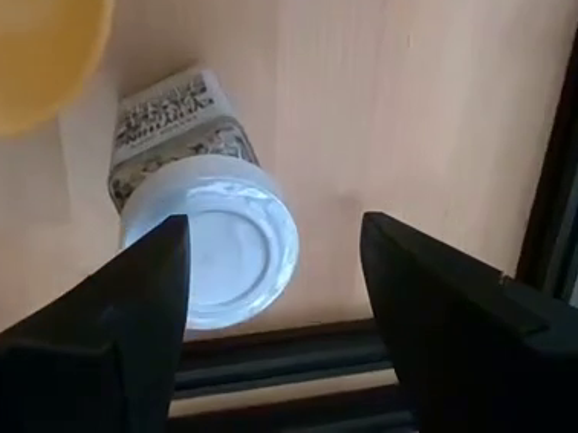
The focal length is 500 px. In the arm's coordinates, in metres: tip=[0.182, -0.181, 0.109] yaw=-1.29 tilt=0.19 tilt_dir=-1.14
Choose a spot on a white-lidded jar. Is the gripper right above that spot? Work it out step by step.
White-lidded jar: pixel (187, 172)
Spot straight below the gripper: (249, 203)
Error right in the picture: about -0.015 m
Error up in the picture: about 0.006 m
Picture right, in the arm's axes = (cos(yaw), sin(yaw)) = (cos(-1.29), sin(-1.29)) = (0.277, -0.961)
Picture up, in the arm's axes = (-sin(yaw), cos(yaw)) = (0.961, 0.277)
Move = error right * picture right + error up * picture up = -0.015 * (0.277, -0.961) + 0.006 * (0.961, 0.277) = (0.002, 0.016) m
New position = tip + move = (0.182, -0.181) + (0.002, 0.016) = (0.184, -0.165) m
Length of the move = sqrt(0.002^2 + 0.016^2) = 0.016 m
Lined up (within 0.02 m)? 0.016 < 0.02, so yes
